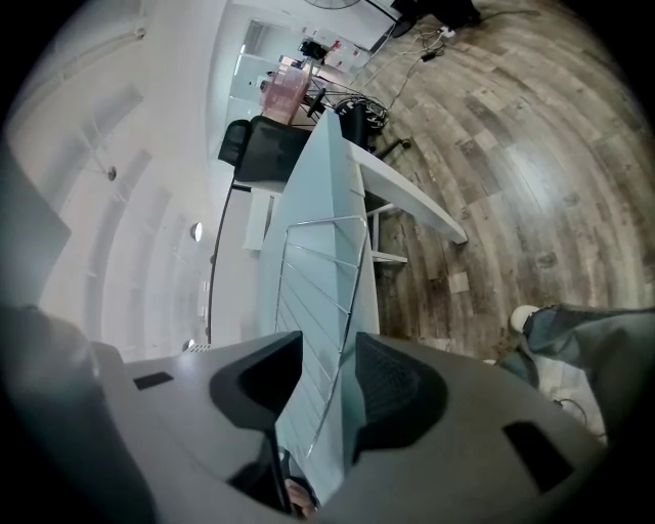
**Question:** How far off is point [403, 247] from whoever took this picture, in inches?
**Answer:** Around 34.7 inches.

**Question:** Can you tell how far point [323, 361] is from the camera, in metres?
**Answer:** It's roughly 0.127 metres from the lens.

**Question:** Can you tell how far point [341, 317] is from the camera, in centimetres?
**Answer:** Around 11.2 centimetres.

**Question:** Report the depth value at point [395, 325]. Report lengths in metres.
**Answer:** The camera is 0.866 metres from point [395, 325].

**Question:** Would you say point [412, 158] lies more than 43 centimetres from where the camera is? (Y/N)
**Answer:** Y

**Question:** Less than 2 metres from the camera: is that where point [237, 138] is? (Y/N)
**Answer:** Y

